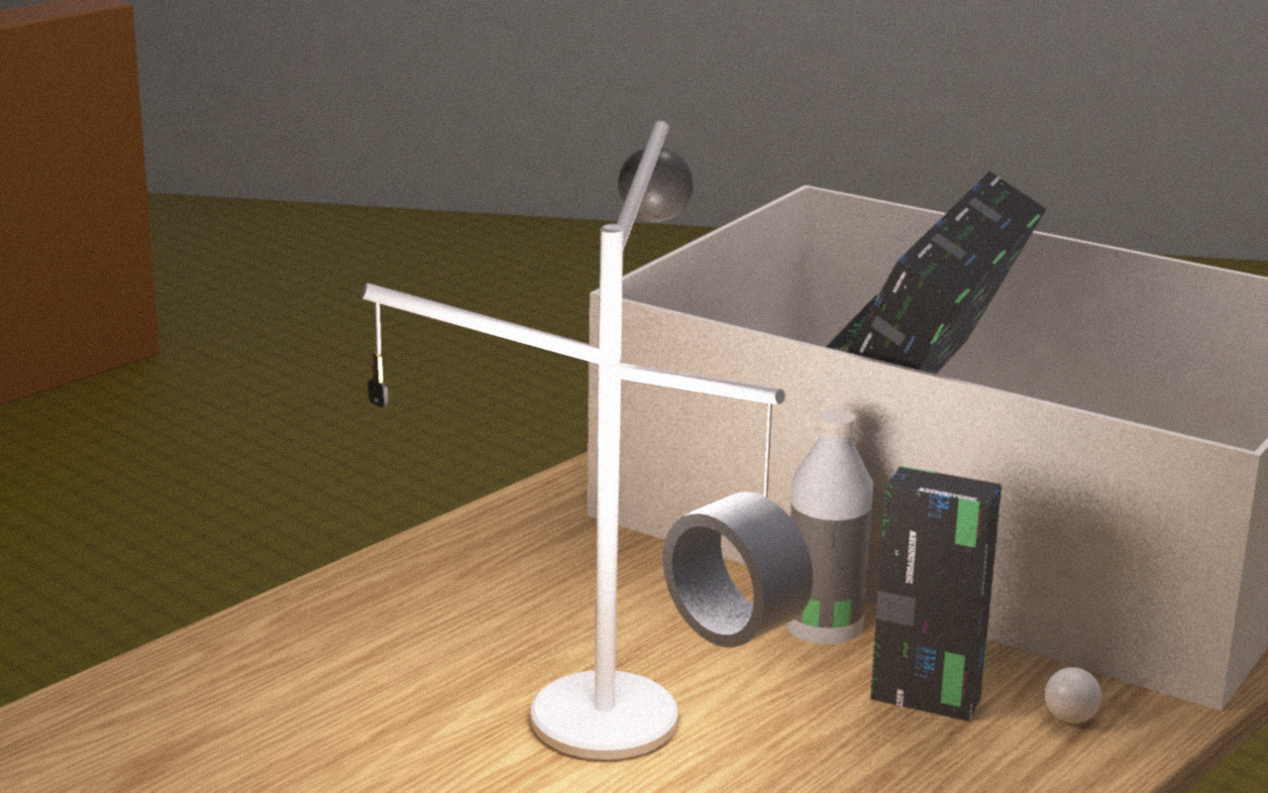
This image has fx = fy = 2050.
The camera is separated from the key at pixel (376, 384) by 1.4 m.
The image puts the box at pixel (934, 591) at a depth of 1.6 m.
Relative to the camera, the ball at pixel (1073, 695) sits at a depth of 1.6 m.
Looking at the point at (965, 36) and the point at (569, 541), the one further back is the point at (965, 36).
The point at (813, 215) has a depth from the camera of 2.1 m.
Along the camera's viewing axis, the point at (861, 264) is 2.1 m out.
From where the picture was taken, the point at (597, 329) is about 1.8 m away.
